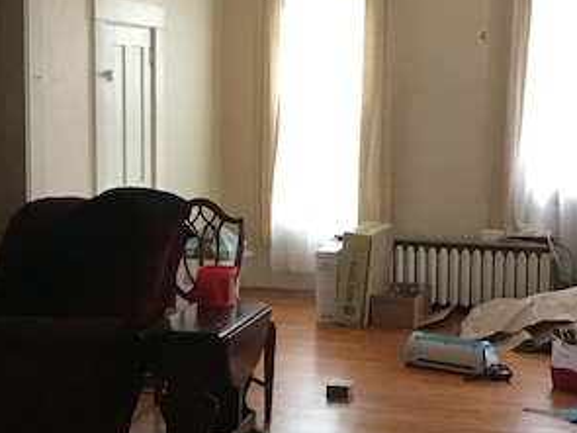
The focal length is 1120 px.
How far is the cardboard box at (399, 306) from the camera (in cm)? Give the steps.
Edges: (369, 306), (431, 306)
True size ≈ 37.4 cm
Size in the image = 431 - 369 = 62 px
Distance = focal length · true size / size in the image = 1120 · 37.4 / 62 = 675.6 cm
